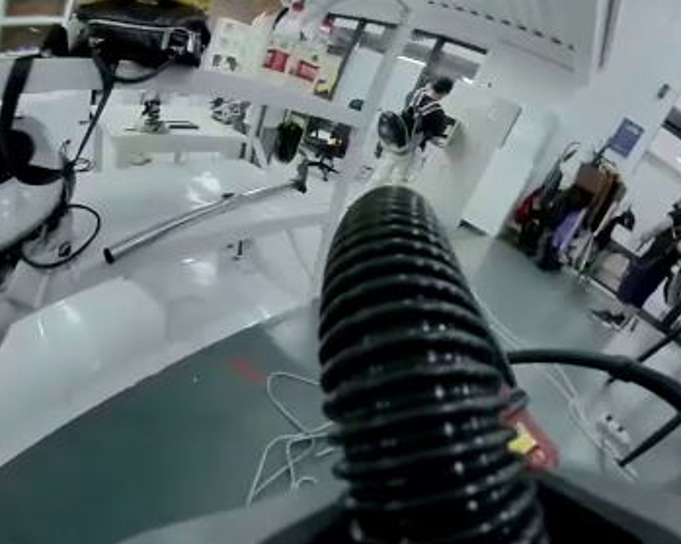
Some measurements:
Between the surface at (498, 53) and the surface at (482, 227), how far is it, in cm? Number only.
250.1

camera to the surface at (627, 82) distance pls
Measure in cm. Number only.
222.0

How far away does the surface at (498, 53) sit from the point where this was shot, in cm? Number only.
325.7

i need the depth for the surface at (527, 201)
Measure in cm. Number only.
309.9

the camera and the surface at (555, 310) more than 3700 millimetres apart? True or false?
False

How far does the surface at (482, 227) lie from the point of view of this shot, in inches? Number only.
133.9

